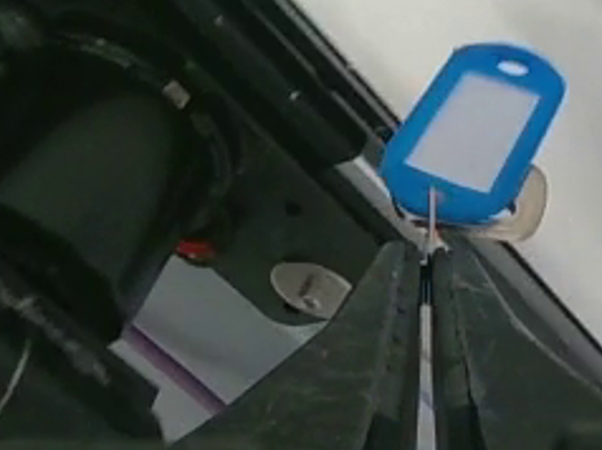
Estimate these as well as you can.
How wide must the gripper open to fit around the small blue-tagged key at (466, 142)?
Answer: Approximately 21 mm.
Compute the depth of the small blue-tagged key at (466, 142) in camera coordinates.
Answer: Approximately 157 mm.
